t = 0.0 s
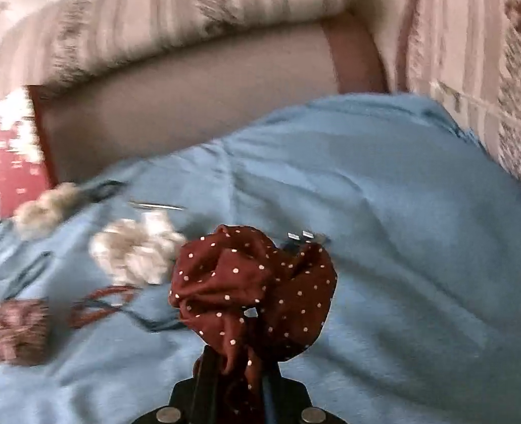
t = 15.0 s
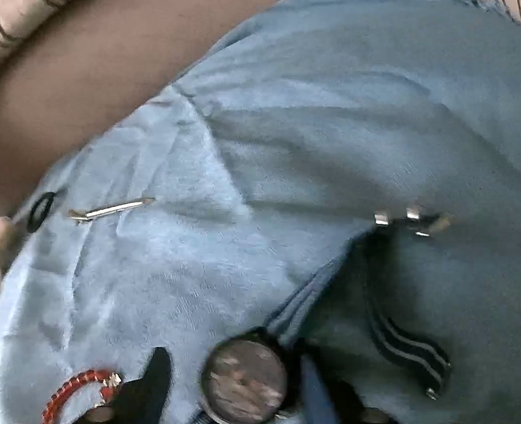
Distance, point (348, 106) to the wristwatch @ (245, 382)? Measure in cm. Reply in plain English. Point (348, 106) and the wristwatch @ (245, 382) sit about 16.2 cm from each other.
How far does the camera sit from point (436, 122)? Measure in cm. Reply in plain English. The distance from the camera to point (436, 122) is 15.1 cm.
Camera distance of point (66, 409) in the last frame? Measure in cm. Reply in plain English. Point (66, 409) in the last frame sits 13.3 cm from the camera.
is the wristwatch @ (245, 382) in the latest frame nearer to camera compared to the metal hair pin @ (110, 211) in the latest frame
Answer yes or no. yes
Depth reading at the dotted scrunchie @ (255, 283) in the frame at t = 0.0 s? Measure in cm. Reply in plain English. The dotted scrunchie @ (255, 283) in the frame at t = 0.0 s sits 10.4 cm from the camera.
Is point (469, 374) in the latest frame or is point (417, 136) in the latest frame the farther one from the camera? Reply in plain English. Of the two, point (469, 374) in the latest frame and point (417, 136) in the latest frame, the farther is point (417, 136) in the latest frame.
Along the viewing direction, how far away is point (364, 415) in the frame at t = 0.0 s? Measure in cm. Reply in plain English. The depth of point (364, 415) in the frame at t = 0.0 s is 14.6 cm.
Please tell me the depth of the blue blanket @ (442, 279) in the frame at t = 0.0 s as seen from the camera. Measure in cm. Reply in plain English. The camera sees the blue blanket @ (442, 279) in the frame at t = 0.0 s at a depth of 21.3 cm.
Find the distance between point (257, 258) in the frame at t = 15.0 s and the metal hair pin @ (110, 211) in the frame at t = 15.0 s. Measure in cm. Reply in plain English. Measured point to point, point (257, 258) in the frame at t = 15.0 s and the metal hair pin @ (110, 211) in the frame at t = 15.0 s are 13.9 cm apart.
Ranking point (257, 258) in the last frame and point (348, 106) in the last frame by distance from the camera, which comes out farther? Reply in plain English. Of point (257, 258) in the last frame and point (348, 106) in the last frame, the camera is farther from point (348, 106) in the last frame.
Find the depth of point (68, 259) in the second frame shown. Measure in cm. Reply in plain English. Relative to the camera, point (68, 259) in the second frame shown sits at a depth of 20.7 cm.
